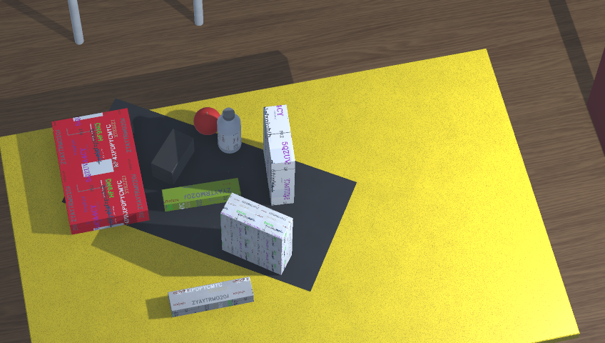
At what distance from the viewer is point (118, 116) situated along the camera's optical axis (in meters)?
4.200

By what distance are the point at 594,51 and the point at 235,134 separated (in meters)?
1.654

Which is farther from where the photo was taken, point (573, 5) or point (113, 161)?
point (573, 5)

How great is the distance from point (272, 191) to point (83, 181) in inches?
17.92

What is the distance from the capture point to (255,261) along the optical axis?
159.86 inches

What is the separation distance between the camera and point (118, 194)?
409.6cm

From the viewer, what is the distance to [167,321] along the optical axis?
3.996 m

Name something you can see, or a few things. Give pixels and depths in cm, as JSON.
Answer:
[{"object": "bottle", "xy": [229, 131], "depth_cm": 412.6}]

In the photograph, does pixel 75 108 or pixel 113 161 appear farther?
pixel 75 108

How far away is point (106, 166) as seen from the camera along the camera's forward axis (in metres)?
4.132

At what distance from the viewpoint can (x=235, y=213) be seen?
12.865 ft

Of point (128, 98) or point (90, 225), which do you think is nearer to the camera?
point (90, 225)

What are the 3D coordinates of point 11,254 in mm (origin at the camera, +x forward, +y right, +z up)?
(4985, -851, -241)

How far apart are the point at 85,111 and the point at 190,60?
369mm

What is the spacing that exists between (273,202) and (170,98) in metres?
1.204

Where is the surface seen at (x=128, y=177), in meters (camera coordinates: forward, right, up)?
(4.118, -0.421, -0.015)

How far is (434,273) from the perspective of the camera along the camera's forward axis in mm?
4069

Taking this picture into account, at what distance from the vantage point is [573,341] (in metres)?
4.884
